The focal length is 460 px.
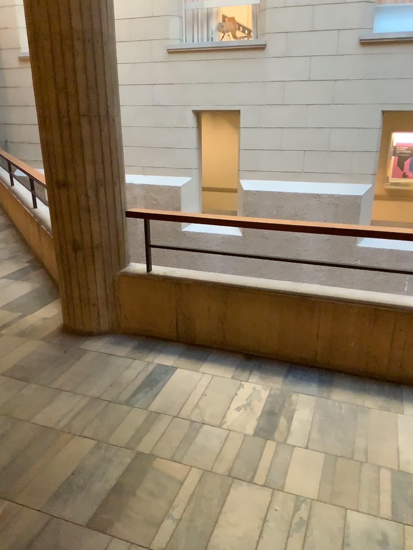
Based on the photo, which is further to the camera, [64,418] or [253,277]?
[253,277]

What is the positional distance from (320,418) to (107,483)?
1.15 metres

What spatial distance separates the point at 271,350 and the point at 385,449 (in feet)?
3.22

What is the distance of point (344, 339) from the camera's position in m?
2.86

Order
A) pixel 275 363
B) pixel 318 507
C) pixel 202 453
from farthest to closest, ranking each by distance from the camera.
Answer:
pixel 275 363
pixel 202 453
pixel 318 507

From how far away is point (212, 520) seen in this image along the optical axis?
1.85 metres

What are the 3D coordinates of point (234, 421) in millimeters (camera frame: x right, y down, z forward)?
(155, 817, 2449)

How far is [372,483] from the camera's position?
2035mm

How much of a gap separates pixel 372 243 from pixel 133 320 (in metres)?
1.74

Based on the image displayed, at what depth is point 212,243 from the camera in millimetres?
3117

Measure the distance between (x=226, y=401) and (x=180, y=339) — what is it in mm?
770

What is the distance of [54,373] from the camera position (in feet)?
9.43

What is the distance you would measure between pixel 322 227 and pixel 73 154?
64.7 inches

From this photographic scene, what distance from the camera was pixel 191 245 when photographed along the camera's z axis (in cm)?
317

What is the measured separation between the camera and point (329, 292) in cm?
280

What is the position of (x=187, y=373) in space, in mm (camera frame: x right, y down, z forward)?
(-117, 665, 2891)

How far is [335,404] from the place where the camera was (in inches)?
102

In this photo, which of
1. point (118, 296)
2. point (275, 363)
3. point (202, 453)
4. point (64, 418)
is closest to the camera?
point (202, 453)

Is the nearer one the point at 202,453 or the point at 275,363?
the point at 202,453

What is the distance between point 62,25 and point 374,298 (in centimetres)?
245

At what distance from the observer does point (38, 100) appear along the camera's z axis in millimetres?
2883

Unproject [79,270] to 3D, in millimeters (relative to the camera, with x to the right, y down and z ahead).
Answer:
(-875, 12, 3168)
